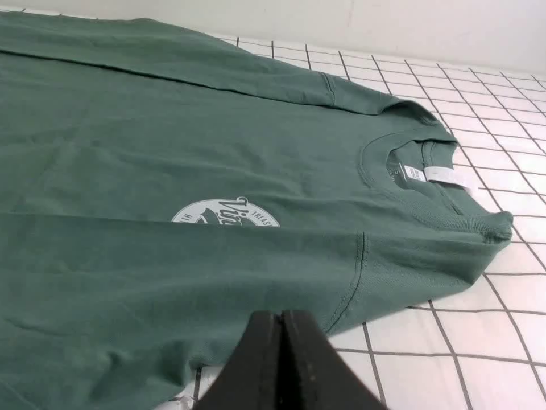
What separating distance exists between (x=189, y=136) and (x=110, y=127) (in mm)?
68

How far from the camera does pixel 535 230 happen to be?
410 mm

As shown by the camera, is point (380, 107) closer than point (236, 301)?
No

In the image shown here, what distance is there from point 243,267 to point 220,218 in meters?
0.051

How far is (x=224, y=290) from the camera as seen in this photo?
12.15 inches

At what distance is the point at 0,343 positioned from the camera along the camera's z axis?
0.850 ft

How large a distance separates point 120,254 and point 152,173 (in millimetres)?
96

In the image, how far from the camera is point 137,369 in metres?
0.258

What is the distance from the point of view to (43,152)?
40.2cm

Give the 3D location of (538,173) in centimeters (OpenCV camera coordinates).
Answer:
(24.8, -2.9, 49.0)

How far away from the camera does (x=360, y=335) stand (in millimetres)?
297

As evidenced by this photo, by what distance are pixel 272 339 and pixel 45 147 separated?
36.7 centimetres

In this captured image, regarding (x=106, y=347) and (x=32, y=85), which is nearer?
(x=106, y=347)

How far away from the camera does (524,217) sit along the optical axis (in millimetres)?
424

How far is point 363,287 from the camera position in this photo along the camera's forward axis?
1.078 ft

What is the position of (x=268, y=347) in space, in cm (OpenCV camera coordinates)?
(-0.1, 2.6, 9.5)

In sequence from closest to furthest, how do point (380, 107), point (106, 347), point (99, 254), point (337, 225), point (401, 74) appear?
1. point (106, 347)
2. point (99, 254)
3. point (337, 225)
4. point (380, 107)
5. point (401, 74)
